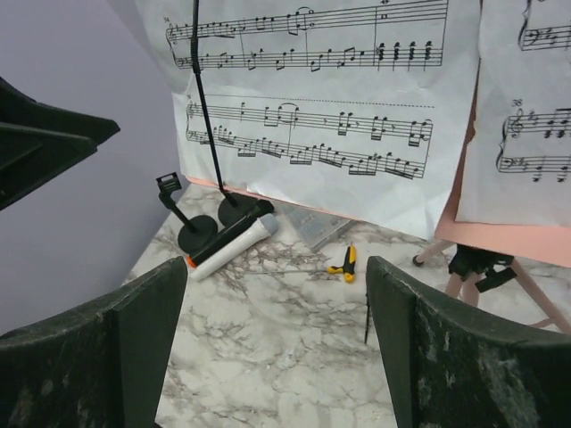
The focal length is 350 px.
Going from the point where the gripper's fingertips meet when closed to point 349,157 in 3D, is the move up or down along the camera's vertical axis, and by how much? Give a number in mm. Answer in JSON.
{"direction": "up", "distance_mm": 52}

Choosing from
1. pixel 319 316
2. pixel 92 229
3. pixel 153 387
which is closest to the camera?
pixel 153 387

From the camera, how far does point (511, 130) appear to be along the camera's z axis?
5.63 inches

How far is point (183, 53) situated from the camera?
240mm

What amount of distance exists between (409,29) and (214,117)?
5.53 inches

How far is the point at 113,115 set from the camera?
857 millimetres

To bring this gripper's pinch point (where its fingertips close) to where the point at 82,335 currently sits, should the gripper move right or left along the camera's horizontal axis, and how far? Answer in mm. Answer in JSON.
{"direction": "left", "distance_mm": 38}

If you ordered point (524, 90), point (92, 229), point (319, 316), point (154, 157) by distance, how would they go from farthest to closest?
point (154, 157), point (92, 229), point (319, 316), point (524, 90)

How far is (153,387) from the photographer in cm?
10.9

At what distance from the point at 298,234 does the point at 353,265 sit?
139 millimetres

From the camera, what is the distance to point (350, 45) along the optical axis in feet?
0.58

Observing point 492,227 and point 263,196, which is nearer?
point 492,227

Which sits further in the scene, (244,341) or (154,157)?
(154,157)

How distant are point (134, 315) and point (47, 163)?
0.23 metres

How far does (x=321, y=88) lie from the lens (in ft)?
0.64

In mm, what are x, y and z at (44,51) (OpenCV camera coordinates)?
(-503, -341, 712)

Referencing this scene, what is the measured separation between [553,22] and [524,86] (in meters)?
0.02

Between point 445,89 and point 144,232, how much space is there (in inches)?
37.67

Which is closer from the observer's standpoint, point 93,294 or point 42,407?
point 42,407

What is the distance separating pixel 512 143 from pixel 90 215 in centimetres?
90.5

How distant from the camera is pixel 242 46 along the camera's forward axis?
0.21m

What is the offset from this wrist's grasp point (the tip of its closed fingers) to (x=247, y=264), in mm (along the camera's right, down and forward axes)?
(-87, 89, 646)

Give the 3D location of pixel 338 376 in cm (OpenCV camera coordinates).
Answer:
(8.5, 27.2, 59.1)

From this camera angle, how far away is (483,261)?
0.33 metres

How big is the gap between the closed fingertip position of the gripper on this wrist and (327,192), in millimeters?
70

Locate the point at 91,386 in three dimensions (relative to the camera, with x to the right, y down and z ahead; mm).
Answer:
(-44, 38, 77)

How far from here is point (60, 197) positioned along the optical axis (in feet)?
2.56
